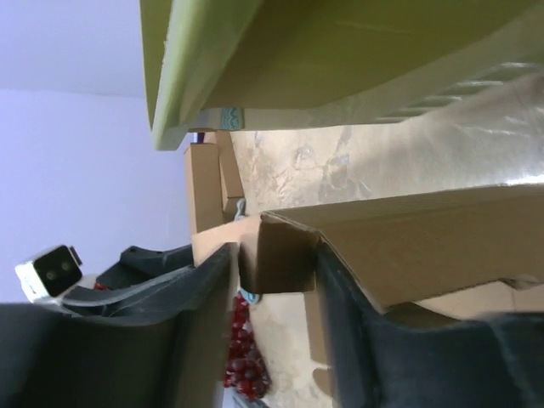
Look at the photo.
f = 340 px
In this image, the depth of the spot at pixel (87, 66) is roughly 711 mm.
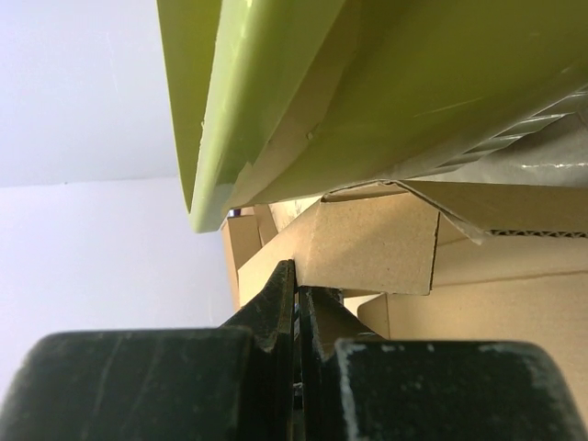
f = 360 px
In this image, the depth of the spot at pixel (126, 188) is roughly 854 mm.
